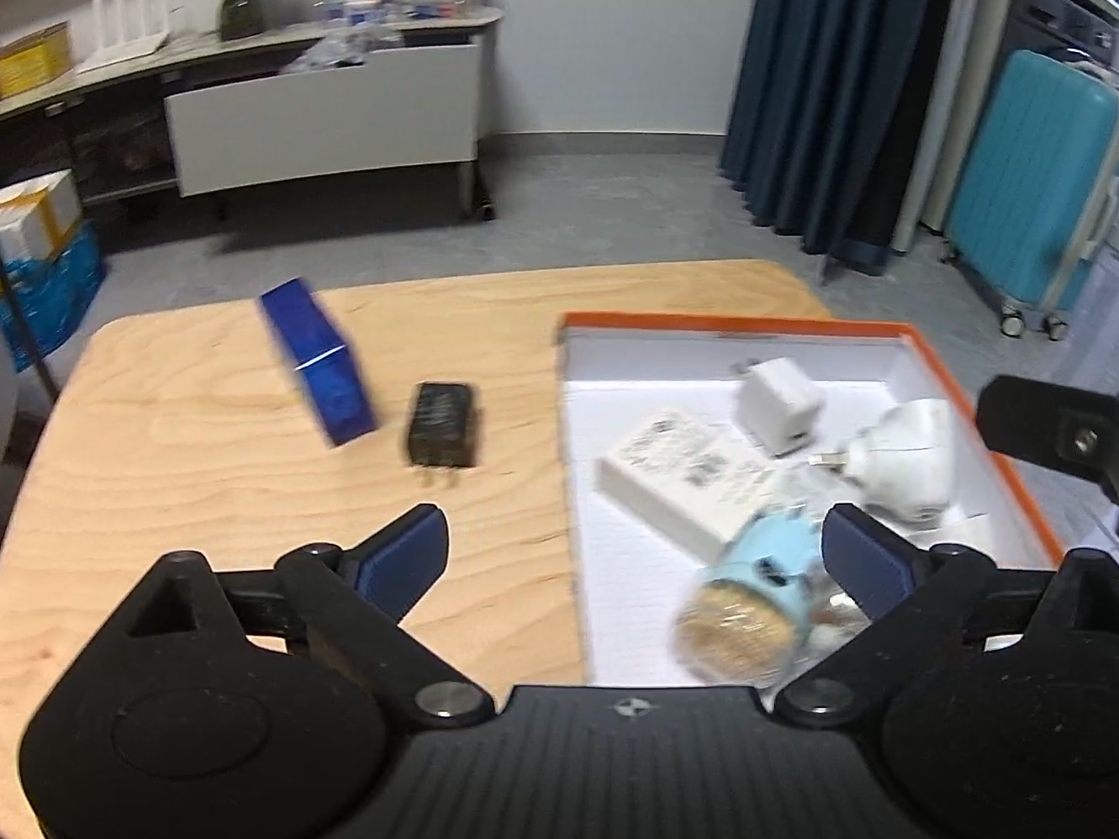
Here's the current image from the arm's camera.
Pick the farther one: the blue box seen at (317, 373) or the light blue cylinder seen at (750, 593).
blue box
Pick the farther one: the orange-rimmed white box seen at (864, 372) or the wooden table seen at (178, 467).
orange-rimmed white box
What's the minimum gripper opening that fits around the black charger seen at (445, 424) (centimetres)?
3.7
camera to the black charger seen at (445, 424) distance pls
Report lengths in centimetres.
31.0
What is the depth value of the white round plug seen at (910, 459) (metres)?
0.293
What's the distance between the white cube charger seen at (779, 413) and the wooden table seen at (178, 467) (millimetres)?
337
